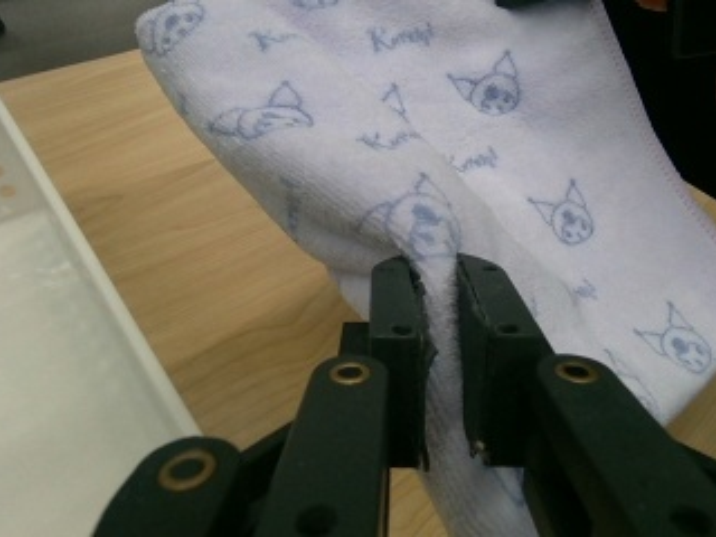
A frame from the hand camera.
more distant of the basket near (10, 325) / the towel near (533, 168): The basket.
the spot at (399, 92)/the spot at (321, 200) closer to camera: The spot at (321, 200).
3D distance between the basket near (10, 325) and the towel near (533, 168): 287 millimeters.
farther item, the spot at (468, 157) vs the spot at (493, 397): The spot at (468, 157).
